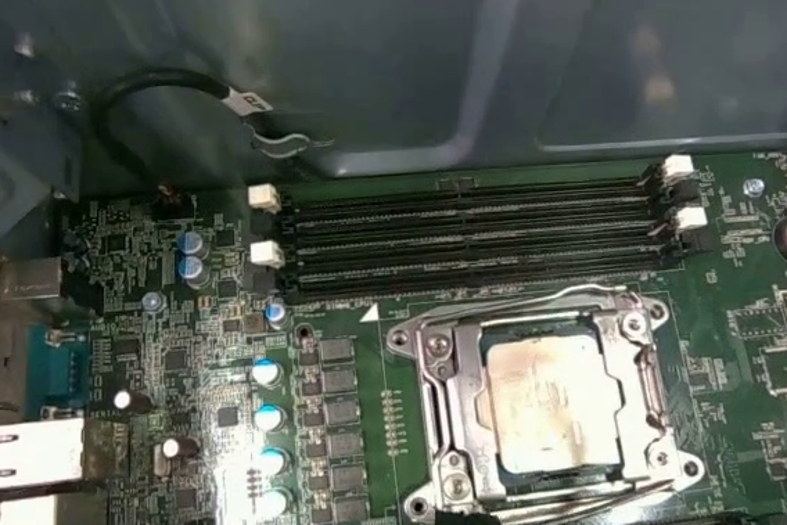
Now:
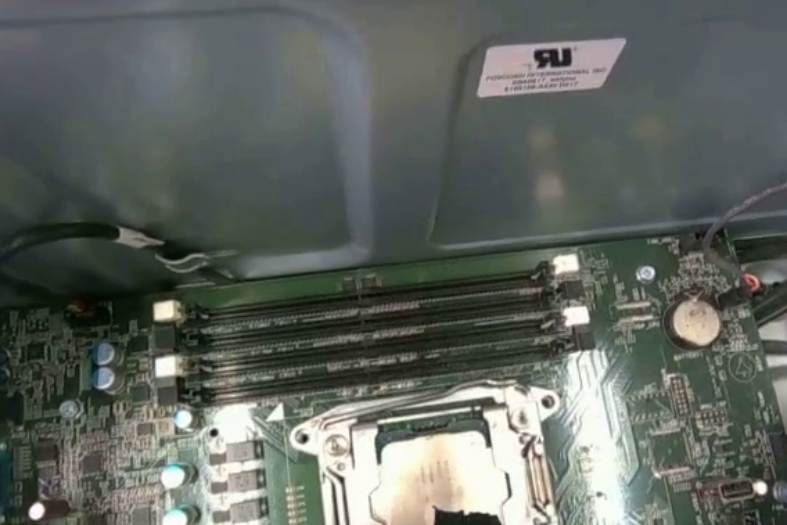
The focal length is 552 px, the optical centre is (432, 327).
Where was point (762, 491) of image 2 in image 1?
out of view
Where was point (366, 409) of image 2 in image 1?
[467, 311]
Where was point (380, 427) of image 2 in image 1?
[484, 329]
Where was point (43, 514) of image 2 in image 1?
[129, 403]
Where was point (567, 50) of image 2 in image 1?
out of view
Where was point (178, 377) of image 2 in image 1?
[273, 266]
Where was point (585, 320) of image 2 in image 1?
[702, 223]
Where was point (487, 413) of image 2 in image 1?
[596, 318]
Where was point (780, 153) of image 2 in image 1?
out of view
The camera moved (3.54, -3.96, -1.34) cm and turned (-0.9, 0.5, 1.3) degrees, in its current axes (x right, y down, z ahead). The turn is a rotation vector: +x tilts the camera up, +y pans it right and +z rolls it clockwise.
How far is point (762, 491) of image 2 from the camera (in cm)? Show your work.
Same point in image 1: out of view, so can't triangulate
Depth by eye: about 20.4 cm
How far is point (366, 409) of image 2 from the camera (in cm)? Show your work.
Same point in image 1: (467, 311)
Lens distortion: small
Corrected for the turn = (467, 311) rotated by (0.9, -0.5, -1.3) degrees = (462, 302)
Disparity in y = 302 - 409 = -107 px
Pixels from centre = 302 - 327 = -25 px
Depth = (focal length * move down - pixels from centre * move ahead) / disparity = (552 * (-3.96) - (-25) * (-1.34)) / (-107) = (-2185.92 - 33.5) / (-107) = -2219.42 / (-107) = 20.7 cm
